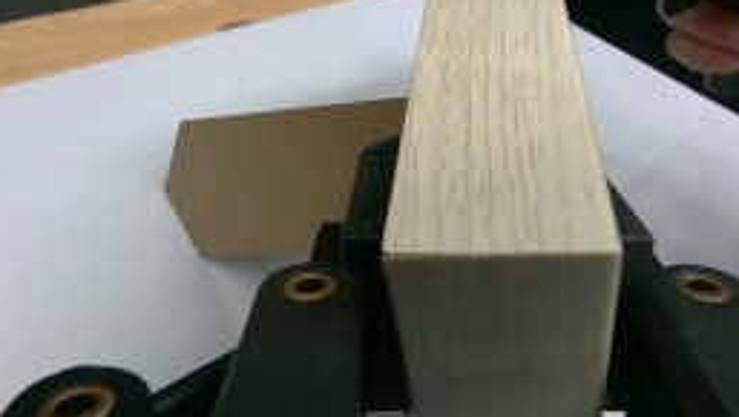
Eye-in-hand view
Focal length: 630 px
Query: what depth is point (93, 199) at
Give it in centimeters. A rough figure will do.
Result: 30 cm.
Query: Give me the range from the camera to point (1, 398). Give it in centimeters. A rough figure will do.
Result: 23 cm.
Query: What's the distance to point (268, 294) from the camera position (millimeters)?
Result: 76 mm.
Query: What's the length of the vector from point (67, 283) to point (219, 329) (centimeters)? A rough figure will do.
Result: 7 cm.
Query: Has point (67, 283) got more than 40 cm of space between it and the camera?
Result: No.
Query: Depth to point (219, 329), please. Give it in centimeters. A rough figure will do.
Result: 26 cm.
